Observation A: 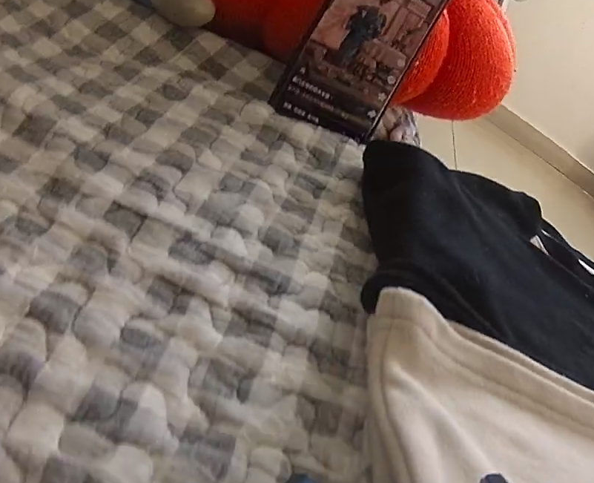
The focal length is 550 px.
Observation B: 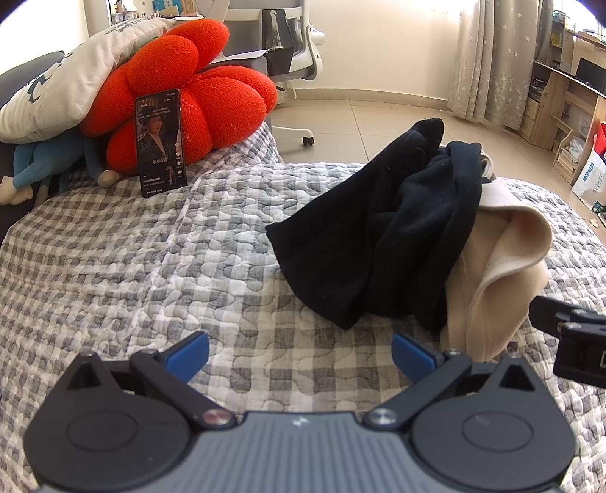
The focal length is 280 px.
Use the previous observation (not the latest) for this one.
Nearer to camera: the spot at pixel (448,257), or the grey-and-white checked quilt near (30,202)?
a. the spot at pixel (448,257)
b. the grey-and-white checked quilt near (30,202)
b
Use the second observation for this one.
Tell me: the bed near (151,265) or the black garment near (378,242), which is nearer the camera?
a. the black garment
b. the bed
a
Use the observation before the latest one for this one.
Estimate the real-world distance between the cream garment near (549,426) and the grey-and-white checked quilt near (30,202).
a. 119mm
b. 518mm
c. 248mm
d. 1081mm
c
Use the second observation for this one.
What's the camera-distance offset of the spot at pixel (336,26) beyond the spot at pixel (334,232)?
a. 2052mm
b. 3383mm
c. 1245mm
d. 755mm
c
